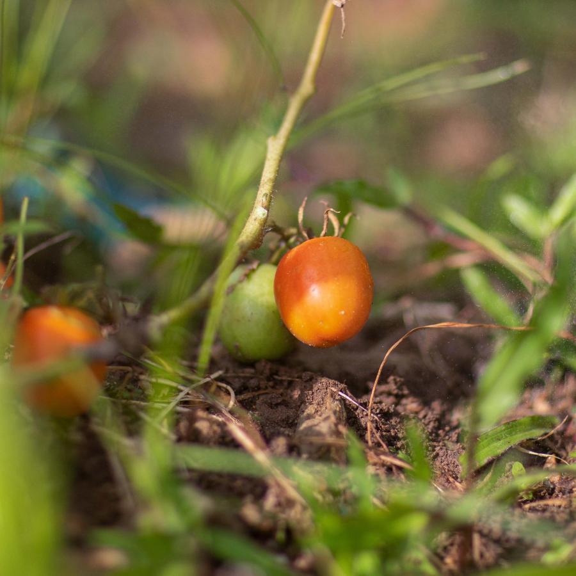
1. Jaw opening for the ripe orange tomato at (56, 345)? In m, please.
0.037
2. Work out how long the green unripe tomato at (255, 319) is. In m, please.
0.038
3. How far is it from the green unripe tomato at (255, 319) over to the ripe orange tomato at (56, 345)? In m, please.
0.101
